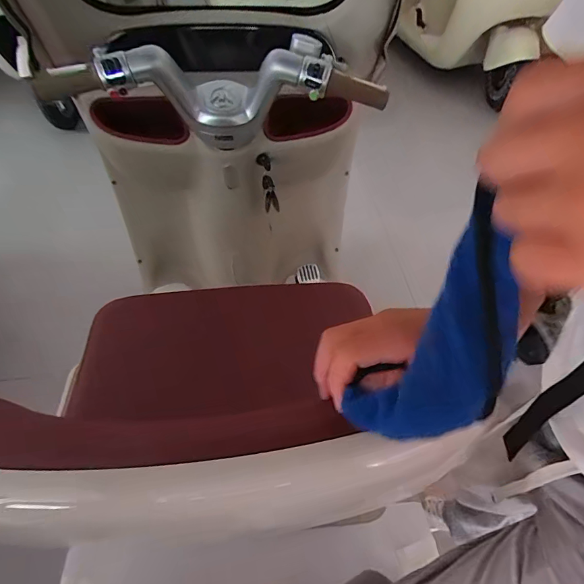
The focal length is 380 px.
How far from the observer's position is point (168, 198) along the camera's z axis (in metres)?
1.219

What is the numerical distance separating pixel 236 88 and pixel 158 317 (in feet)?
1.619

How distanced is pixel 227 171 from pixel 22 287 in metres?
1.691

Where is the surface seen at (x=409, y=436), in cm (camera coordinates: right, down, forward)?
(7.1, 8.7, 22.9)

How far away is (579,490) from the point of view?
1.088 ft

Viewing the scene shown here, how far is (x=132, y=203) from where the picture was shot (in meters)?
1.209

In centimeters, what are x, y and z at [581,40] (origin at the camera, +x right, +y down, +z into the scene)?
(21.0, -18.3, 27.6)

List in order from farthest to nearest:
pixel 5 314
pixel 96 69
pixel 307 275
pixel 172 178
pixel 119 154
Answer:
1. pixel 5 314
2. pixel 307 275
3. pixel 172 178
4. pixel 119 154
5. pixel 96 69

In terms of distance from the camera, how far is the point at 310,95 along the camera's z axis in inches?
27.65

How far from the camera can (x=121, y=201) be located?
1.191m

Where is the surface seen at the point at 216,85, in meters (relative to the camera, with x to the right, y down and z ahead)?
(-0.156, -0.430, 0.790)

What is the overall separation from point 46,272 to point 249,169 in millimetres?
1622

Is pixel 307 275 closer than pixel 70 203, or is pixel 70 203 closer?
pixel 307 275

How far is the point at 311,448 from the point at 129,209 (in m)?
1.174

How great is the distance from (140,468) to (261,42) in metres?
1.093

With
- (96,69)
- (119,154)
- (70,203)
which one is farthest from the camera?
(70,203)

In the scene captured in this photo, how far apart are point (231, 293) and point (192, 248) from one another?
27.20 inches

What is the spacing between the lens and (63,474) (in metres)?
0.237

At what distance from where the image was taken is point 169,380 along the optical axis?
795 mm

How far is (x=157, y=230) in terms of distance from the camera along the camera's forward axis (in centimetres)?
133.0

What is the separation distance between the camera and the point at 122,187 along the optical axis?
1.140 meters

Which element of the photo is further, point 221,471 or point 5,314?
point 5,314

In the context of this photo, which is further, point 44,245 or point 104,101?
point 44,245
